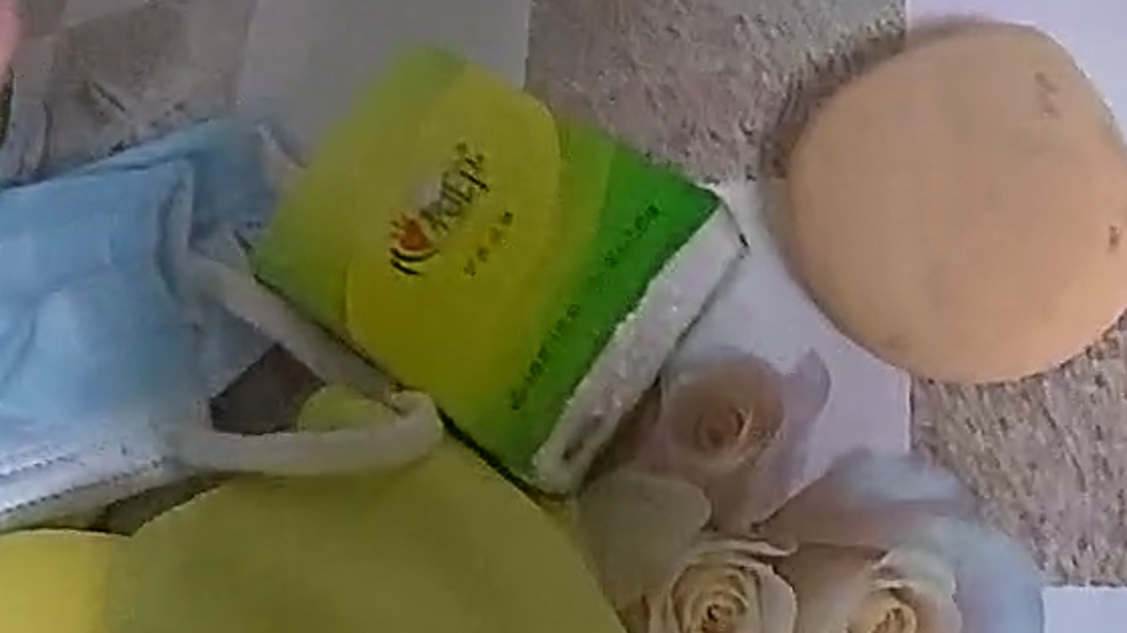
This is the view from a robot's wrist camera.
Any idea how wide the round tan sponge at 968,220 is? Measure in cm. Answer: about 4.7 centimeters
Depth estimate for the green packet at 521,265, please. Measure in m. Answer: about 0.171 meters
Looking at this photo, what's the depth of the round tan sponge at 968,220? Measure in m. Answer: about 0.158 meters
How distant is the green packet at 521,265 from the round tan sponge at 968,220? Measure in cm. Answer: about 6.2 centimeters
